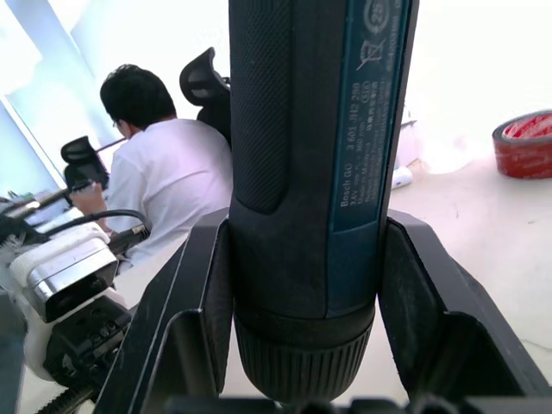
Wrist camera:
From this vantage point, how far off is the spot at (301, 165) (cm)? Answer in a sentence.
In camera coordinates, the spot at (301, 165) has a depth of 6.4 cm.
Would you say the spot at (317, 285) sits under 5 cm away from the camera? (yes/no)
No
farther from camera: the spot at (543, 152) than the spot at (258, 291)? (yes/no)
Yes
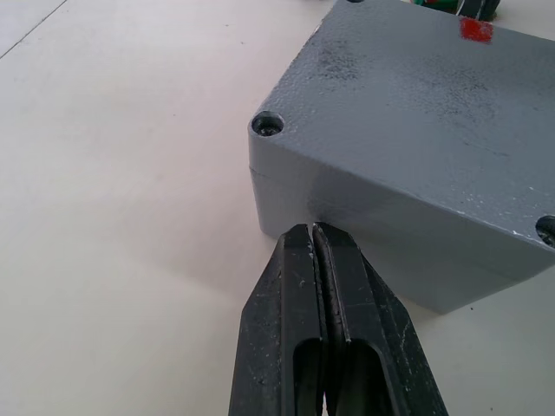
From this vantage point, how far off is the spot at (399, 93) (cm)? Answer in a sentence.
In camera coordinates, the spot at (399, 93) has a depth of 8.3 cm.
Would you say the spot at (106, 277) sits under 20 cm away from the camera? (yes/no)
Yes
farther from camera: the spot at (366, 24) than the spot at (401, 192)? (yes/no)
Yes
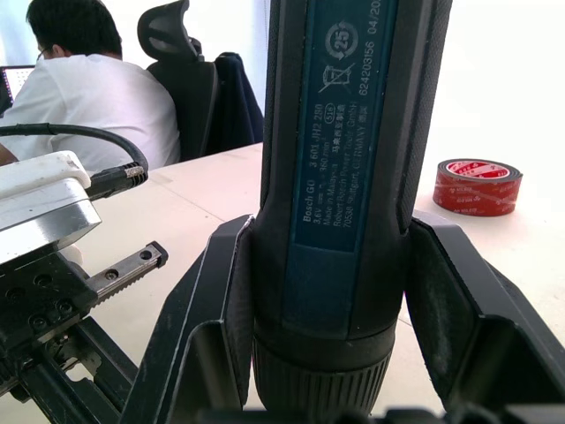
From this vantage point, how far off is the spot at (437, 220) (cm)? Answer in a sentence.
In camera coordinates, the spot at (437, 220) has a depth of 7.9 cm.
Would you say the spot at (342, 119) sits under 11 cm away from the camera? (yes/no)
Yes
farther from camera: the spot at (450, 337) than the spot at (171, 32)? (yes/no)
No
